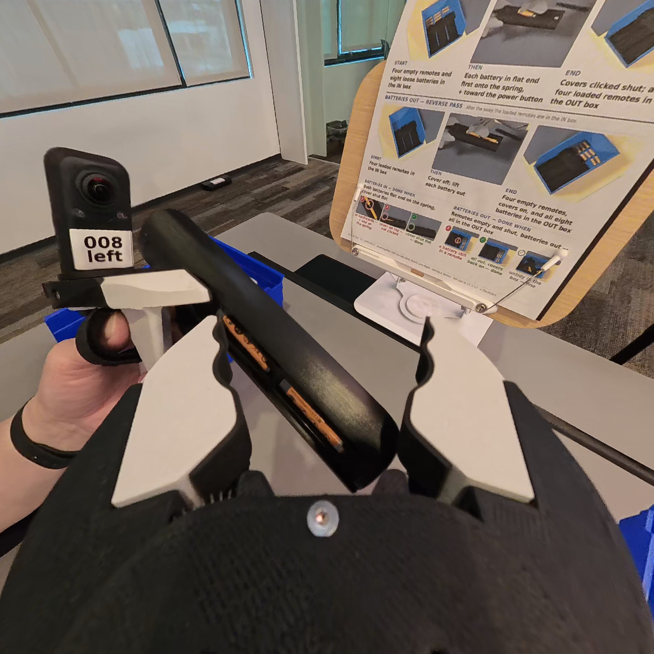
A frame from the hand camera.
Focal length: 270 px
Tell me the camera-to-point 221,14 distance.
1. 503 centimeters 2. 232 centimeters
2
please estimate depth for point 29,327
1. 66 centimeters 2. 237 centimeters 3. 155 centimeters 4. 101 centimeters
3
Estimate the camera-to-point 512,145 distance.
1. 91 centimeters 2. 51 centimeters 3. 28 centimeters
3
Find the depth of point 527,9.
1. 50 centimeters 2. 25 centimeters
2
